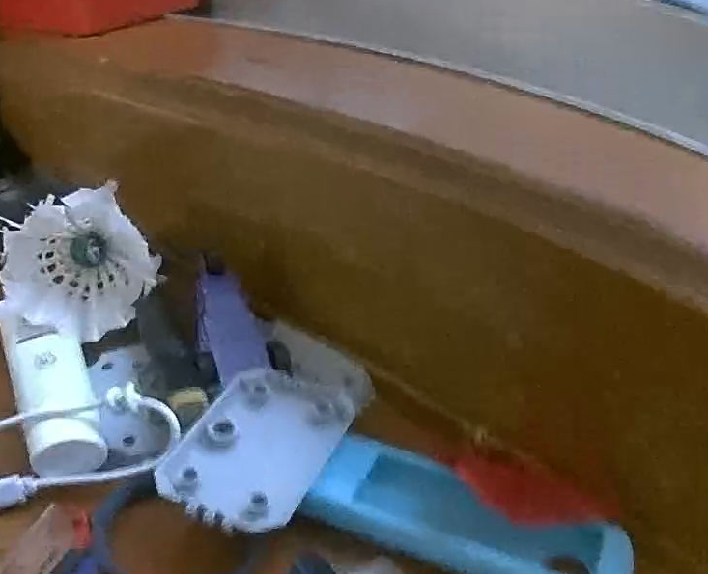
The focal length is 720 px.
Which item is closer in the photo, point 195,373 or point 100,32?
point 195,373

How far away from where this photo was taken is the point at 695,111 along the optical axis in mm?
292

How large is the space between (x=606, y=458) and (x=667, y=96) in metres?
0.173

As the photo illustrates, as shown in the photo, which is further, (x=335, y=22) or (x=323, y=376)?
(x=335, y=22)

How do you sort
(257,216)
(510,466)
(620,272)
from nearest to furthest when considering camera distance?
(620,272), (510,466), (257,216)

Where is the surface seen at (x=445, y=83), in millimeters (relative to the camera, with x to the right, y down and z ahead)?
(43, -89, 307)

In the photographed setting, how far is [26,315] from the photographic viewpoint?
0.273m

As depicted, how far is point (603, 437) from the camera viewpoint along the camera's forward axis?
217 mm

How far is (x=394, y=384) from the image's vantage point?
0.269 metres

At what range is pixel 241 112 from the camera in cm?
28.2

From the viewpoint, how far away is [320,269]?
27.7cm

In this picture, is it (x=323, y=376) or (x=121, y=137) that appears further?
(x=121, y=137)

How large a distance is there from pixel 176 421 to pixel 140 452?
18mm

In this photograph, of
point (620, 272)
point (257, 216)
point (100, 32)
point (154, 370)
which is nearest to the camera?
point (620, 272)

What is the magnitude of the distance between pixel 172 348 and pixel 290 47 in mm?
178

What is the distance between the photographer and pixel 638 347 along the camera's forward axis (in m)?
0.199

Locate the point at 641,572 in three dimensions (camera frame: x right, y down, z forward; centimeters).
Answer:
(9.7, 8.6, 20.8)

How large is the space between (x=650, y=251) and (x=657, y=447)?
0.191 ft

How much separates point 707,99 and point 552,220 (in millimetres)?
141

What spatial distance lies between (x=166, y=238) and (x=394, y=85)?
13.0cm

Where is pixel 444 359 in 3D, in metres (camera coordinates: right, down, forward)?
(0.032, 0.024, 0.250)

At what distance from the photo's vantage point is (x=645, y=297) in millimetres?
192

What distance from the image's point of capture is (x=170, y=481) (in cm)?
20.3
